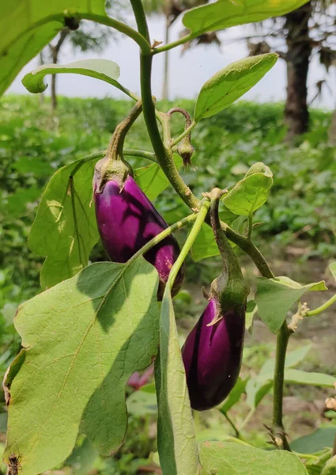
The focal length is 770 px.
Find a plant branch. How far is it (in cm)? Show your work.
Pixel: (280, 385)
Endpoints: (283, 448), (285, 321)
Size in the image = √((285 − 283)² + (448 − 321)²) = 127 px
True size ≈ 13.0 cm
Distance = focal length × true size ÷ size in the image = 770 × 13.0 ÷ 127 = 78.8 cm
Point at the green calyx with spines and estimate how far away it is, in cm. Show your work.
Pixel: (231, 272)
Endpoints: (213, 188), (232, 309)
Size in the image = √((232 − 213)² + (309 − 188)²) = 122 px
True size ≈ 10.4 cm
Distance = focal length × true size ÷ size in the image = 770 × 10.4 ÷ 122 = 65.6 cm
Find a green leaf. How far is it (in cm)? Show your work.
Pixel: (65, 224)
Endpoints: (54, 284), (77, 161)
Size in the image = √((77 − 54)² + (284 − 161)²) = 125 px
True size ≈ 12.6 cm
Distance = focal length × true size ÷ size in the image = 770 × 12.6 ÷ 125 = 77.6 cm
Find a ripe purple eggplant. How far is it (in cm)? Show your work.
Pixel: (217, 328)
Endpoints: (209, 408), (221, 191)
Size in the image = √((221 − 209)² + (408 − 191)²) = 217 px
True size ≈ 18.4 cm
Distance = focal length × true size ÷ size in the image = 770 × 18.4 ÷ 217 = 65.3 cm
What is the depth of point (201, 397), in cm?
65.7
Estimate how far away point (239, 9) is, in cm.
57.3
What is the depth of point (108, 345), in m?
0.62
